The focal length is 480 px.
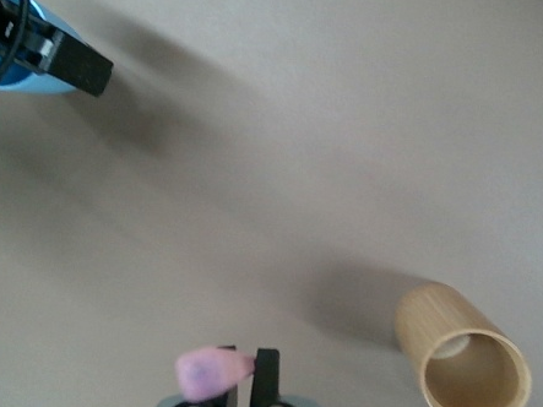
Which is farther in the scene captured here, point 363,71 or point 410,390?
point 410,390

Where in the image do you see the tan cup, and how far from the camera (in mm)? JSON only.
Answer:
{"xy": [467, 367], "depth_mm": 433}

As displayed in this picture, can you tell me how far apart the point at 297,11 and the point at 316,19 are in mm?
20

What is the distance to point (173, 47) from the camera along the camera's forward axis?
466 millimetres

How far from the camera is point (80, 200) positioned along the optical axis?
491mm

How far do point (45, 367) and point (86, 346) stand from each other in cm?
5.3

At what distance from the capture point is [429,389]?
0.379 meters

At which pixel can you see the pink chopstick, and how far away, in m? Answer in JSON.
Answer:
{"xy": [213, 372], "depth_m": 0.133}

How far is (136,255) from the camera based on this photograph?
1.615ft

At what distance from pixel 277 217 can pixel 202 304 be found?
0.120 m

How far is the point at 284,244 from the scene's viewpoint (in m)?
0.479

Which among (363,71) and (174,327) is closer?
(363,71)

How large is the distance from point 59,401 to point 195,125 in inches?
13.22

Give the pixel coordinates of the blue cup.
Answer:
(12,63)

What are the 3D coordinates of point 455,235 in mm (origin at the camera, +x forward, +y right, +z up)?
(464, 182, -32)

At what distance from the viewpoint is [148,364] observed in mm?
505

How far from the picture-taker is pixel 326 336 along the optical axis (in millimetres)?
486

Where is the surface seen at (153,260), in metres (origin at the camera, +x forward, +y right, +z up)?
(0.491, -0.121, -0.059)

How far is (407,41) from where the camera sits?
44.8cm
